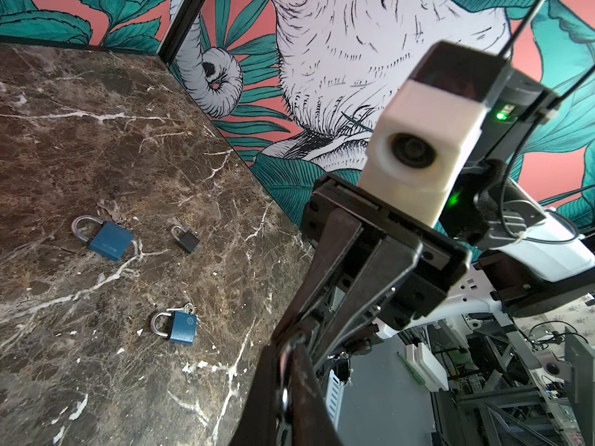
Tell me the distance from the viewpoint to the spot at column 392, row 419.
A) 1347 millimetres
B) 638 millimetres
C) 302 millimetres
B
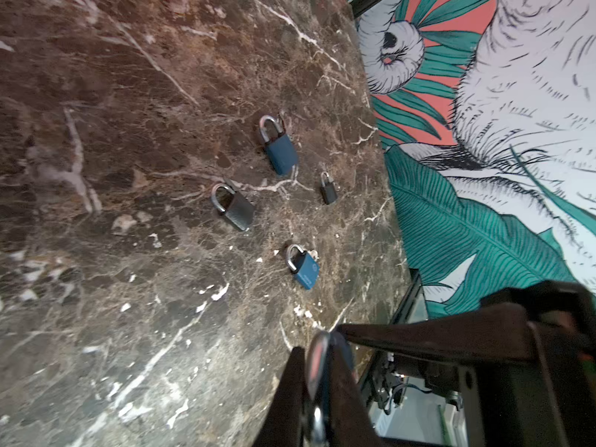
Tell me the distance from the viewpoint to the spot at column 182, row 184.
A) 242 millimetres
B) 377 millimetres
A
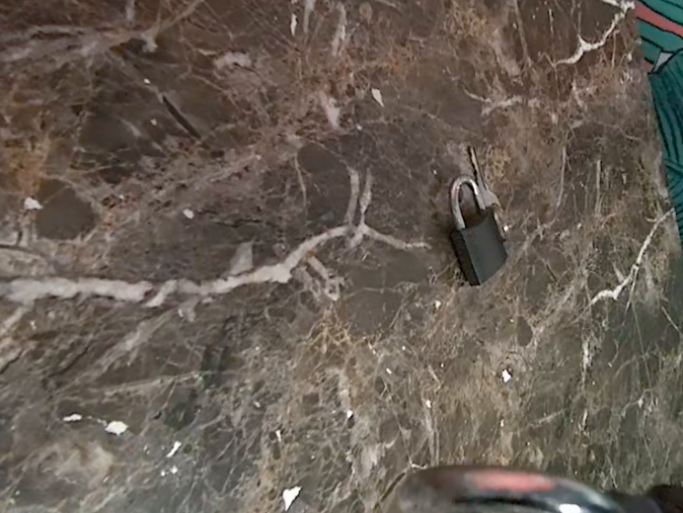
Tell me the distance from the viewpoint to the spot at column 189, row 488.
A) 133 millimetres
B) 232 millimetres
B
